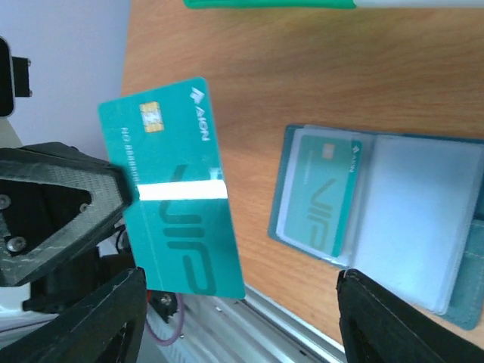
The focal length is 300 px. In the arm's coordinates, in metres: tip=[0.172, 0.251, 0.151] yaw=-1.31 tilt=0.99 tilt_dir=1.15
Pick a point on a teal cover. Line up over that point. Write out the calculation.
Teal cover: pixel (464, 310)
Where the gripper would land: (402, 250)
Error right in the picture ≈ 0.026 m
Error up in the picture ≈ -0.030 m
Picture right, in the arm's axes = (cos(yaw), sin(yaw)) = (cos(-1.31), sin(-1.31)) = (0.258, -0.966)
Picture up, in the arm's axes = (-sin(yaw), cos(yaw)) = (0.966, 0.258)
Move = error right × picture right + error up × picture up = 0.026 × (0.258, -0.966) + (-0.030) × (0.966, 0.258) = (-0.022, -0.033) m
Goal = tip + move = (0.172, 0.251) + (-0.022, -0.033) = (0.150, 0.218) m
Distance to move = √((-0.022)² + (-0.033)²) = 0.040 m
Lined up before the move (within 0.02 m)? 0.040 ≥ 0.02, so no
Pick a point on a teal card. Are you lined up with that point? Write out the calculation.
Teal card: pixel (323, 184)
Where the gripper would land: (402, 250)
Error right in the picture ≈ -0.056 m
Error up in the picture ≈ 0.043 m
Picture right, in the arm's axes = (cos(yaw), sin(yaw)) = (cos(-1.31), sin(-1.31)) = (0.258, -0.966)
Picture up, in the arm's axes = (-sin(yaw), cos(yaw)) = (0.966, 0.258)
Move = error right × picture right + error up × picture up = -0.056 × (0.258, -0.966) + 0.043 × (0.966, 0.258) = (0.027, 0.065) m
Goal = tip + move = (0.172, 0.251) + (0.027, 0.065) = (0.199, 0.316) m
Distance to move = √(0.027² + 0.065²) = 0.070 m
Lined up (within 0.02 m)? 0.070 ≥ 0.02, so no
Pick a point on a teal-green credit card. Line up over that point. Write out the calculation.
Teal-green credit card: pixel (160, 135)
Where the gripper would land: (402, 250)
Error right in the picture ≈ -0.028 m
Error up in the picture ≈ 0.052 m
Picture right, in the arm's axes = (cos(yaw), sin(yaw)) = (cos(-1.31), sin(-1.31)) = (0.258, -0.966)
Picture up, in the arm's axes = (-sin(yaw), cos(yaw)) = (0.966, 0.258)
Move = error right × picture right + error up × picture up = -0.028 × (0.258, -0.966) + 0.052 × (0.966, 0.258) = (0.043, 0.040) m
Goal = tip + move = (0.172, 0.251) + (0.043, 0.040) = (0.215, 0.291) m
Distance to move = √(0.043² + 0.040²) = 0.059 m
Lined up before the move (within 0.02 m)? 0.059 ≥ 0.02, so no
